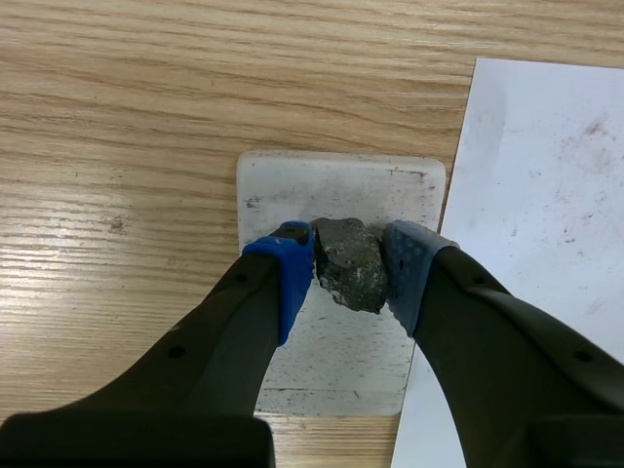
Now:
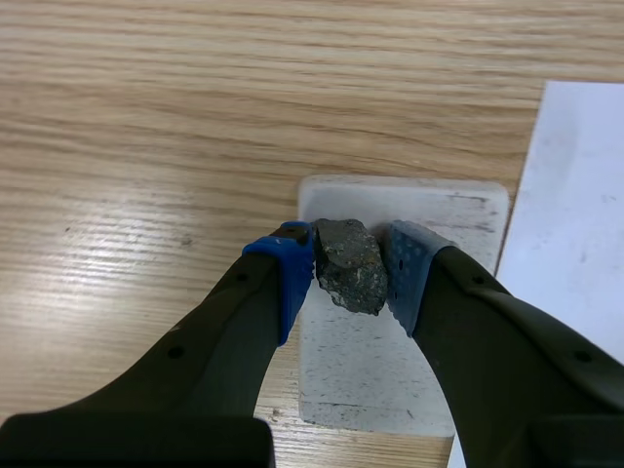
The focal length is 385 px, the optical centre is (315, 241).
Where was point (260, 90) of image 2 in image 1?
[192, 59]
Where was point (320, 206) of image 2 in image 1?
[260, 183]
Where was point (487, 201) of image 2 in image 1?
[425, 175]
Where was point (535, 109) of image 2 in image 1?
[467, 86]
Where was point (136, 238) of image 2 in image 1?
[58, 222]
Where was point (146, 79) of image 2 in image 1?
[63, 43]
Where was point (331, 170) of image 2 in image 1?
[269, 145]
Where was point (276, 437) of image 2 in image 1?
hidden
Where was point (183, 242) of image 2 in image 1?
[114, 225]
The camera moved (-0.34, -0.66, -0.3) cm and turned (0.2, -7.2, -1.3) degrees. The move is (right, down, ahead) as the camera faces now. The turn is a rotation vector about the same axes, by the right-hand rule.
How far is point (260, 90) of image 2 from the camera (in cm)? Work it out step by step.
Same point in image 1: (192, 59)
Lens distortion: small
With the camera's turn undone = (192, 59) rotated by (-0.2, 7.2, 1.3) degrees = (248, 64)
Disparity in y = 64 - 90 = -26 px
Pixels from centre = 64 - 241 = -177 px
Depth = (focal length * move down - pixels from centre * move ahead) / disparity = (385 * (-0.66) - (-177) * (-0.3)) / (-26) = (-254.1 - 53.1) / (-26) = -307.2 / (-26) = 11.8 cm
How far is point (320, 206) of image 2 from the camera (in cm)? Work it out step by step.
Same point in image 1: (260, 183)
Lens distortion: small
With the camera's turn undone = (260, 183) rotated by (-0.2, 7.2, 1.3) degrees = (310, 184)
Disparity in y = 184 - 206 = -22 px
Pixels from centre = 184 - 241 = -57 px
Depth = (focal length * move down - pixels from centre * move ahead) / disparity = (385 * (-0.66) - (-57) * (-0.3)) / (-22) = (-254.1 - 17.1) / (-22) = -271.2 / (-22) = 12.3 cm
